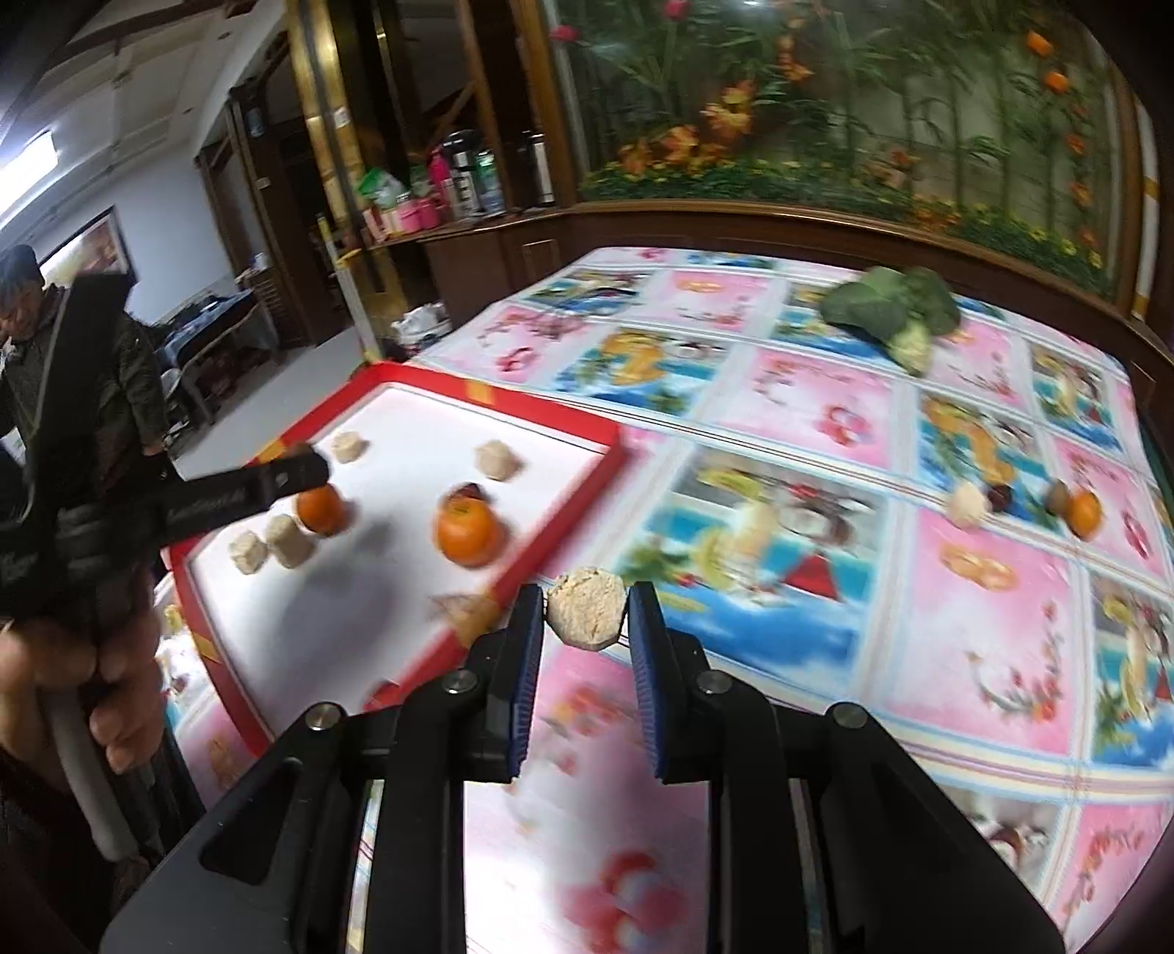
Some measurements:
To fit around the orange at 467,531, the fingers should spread 36 millimetres.
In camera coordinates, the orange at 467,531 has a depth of 212 millimetres.
